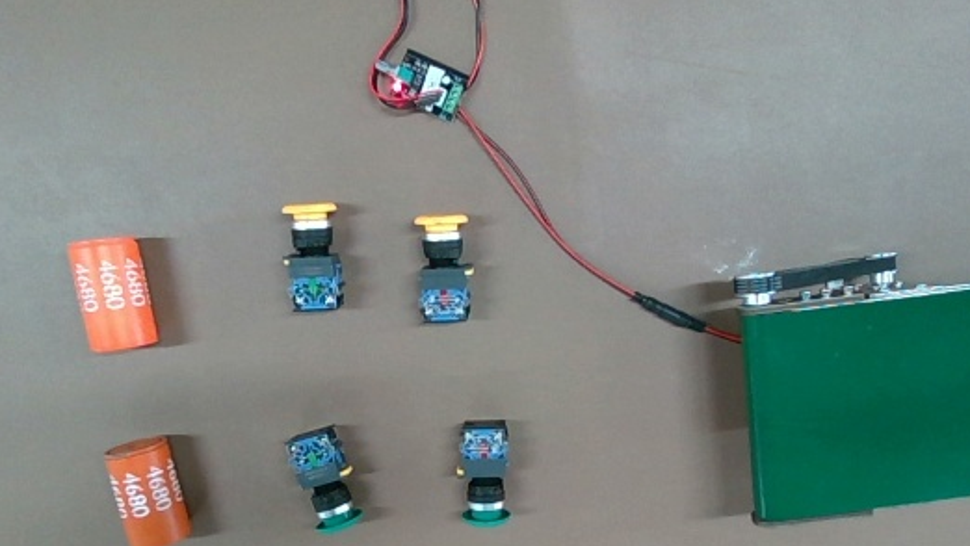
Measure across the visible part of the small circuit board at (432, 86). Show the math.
Actual size ≈ 4.8 cm
Endpoints: (398, 71), (459, 99)
Apparent size = sqrt((459 - 398)^2 + (99 - 71)^2) = 67 px
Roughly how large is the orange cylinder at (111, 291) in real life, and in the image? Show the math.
Actual size ≈ 7.9 cm
Endpoints: (101, 238), (123, 347)
Apparent size = sqrt((123 - 101)^2 + (347 - 238)^2) = 111 px
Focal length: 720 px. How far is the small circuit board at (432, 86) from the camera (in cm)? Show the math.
Depth = focal length * actual size / apparent size = 720 * 4.8 / 67 = 51.6 cm
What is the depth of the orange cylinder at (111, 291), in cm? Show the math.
Depth = focal length * actual size / apparent size = 720 * 7.9 / 111 = 51.2 cm
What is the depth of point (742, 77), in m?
0.521
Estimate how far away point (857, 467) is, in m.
0.498
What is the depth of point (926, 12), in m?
0.512
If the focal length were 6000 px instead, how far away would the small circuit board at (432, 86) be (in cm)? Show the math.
Depth = focal length * actual size / apparent size = 6000 * 4.8 / 67 = 429.9 cm
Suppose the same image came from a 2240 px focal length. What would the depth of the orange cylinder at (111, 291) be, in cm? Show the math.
Depth = focal length * actual size / apparent size = 2240 * 7.9 / 111 = 159.4 cm
